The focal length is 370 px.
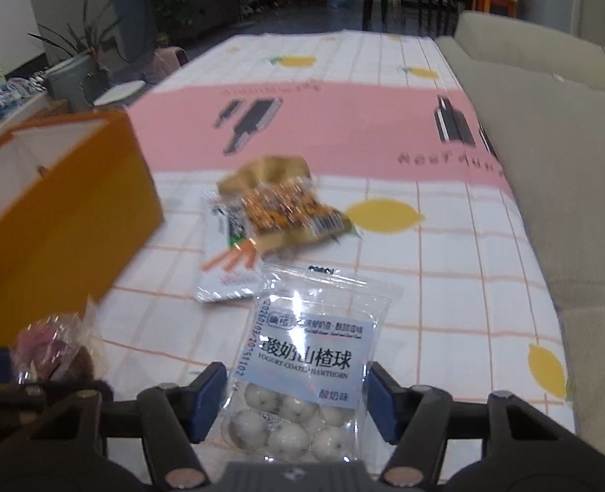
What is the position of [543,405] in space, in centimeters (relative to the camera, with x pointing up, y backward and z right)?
(-9.2, -17.7, 14.7)

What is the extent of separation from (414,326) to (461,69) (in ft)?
2.086

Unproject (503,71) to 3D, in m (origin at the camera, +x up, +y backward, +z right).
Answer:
(0.381, -0.650, 0.424)

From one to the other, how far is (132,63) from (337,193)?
112.25 inches

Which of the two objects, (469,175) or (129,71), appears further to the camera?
(129,71)

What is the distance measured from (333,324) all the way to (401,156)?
29.1 cm

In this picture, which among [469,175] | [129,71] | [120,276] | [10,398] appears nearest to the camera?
[10,398]

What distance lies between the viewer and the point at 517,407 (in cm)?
7.3

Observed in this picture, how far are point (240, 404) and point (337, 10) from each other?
4.583 m

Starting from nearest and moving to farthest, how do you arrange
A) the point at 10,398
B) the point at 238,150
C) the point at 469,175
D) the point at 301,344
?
the point at 10,398, the point at 301,344, the point at 469,175, the point at 238,150

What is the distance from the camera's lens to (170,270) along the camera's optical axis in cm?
28.8

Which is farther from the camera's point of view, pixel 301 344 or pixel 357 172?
pixel 357 172

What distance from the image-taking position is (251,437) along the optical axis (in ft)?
0.373

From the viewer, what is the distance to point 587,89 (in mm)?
596

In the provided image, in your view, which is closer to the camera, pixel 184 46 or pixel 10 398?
pixel 10 398

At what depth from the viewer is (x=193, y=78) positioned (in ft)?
2.214

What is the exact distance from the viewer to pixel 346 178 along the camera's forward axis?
360mm

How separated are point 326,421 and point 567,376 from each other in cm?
18.6

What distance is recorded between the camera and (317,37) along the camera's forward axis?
33.94 inches

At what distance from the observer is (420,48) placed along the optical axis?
29.84 inches

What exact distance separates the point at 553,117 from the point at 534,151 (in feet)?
0.519

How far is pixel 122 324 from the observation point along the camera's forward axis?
25.1 cm

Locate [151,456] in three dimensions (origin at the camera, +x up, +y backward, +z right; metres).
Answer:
(-0.039, -0.058, -0.029)
